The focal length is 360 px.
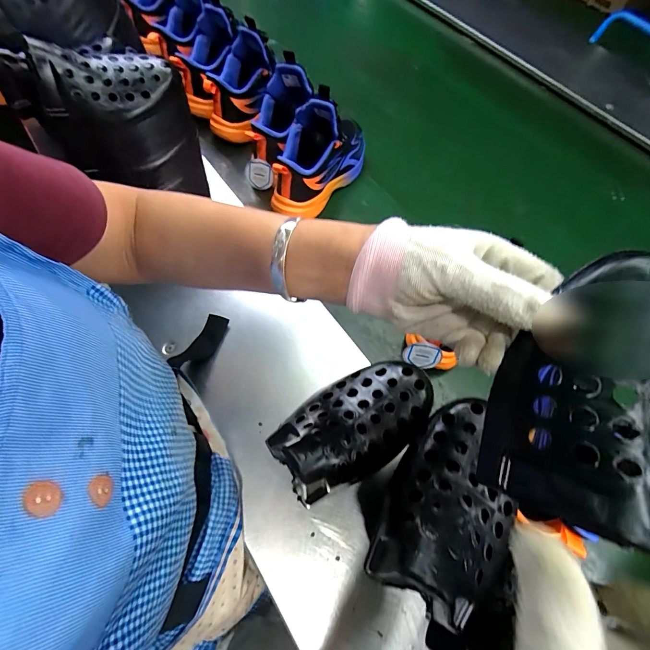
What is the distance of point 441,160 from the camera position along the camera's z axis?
1074mm

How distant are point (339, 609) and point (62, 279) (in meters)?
0.380

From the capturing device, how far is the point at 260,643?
572 millimetres

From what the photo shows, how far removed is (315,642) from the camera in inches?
13.38

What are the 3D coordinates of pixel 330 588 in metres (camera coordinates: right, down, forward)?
(0.005, 0.264, 0.360)

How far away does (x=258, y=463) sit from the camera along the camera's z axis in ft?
1.365

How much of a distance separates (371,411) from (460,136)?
972 millimetres

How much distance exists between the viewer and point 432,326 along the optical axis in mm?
237

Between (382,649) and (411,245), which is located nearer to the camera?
(411,245)

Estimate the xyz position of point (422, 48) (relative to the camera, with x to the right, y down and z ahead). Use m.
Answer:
(0.248, -0.706, 0.918)

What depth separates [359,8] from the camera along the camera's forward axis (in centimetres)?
112.3

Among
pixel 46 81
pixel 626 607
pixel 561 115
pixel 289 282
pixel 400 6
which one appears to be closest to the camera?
pixel 626 607

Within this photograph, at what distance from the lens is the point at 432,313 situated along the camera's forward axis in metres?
0.226

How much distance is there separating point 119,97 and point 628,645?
0.589m

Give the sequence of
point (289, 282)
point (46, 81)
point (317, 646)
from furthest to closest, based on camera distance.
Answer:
point (46, 81)
point (317, 646)
point (289, 282)

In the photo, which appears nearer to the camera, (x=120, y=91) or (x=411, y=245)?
(x=411, y=245)

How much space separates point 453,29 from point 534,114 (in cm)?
35.0

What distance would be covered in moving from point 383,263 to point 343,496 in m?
0.296

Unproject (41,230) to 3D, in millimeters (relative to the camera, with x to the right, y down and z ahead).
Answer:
(-176, -59, 223)

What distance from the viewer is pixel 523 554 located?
0.125 metres

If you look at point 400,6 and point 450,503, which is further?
point 400,6

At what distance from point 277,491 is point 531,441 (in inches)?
12.10

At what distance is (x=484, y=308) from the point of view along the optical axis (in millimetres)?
191
